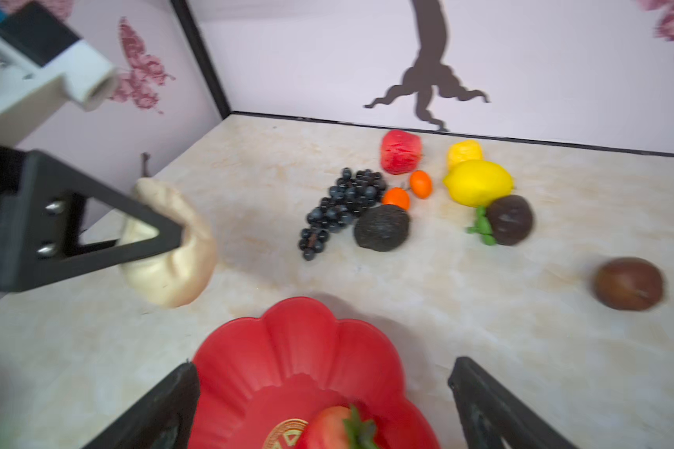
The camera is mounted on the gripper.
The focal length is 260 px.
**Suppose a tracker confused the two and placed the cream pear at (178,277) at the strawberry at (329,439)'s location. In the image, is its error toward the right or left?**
right

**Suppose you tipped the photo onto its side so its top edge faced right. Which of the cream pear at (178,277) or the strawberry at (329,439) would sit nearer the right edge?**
the cream pear

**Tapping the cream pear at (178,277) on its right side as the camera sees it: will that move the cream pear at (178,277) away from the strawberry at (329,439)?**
yes

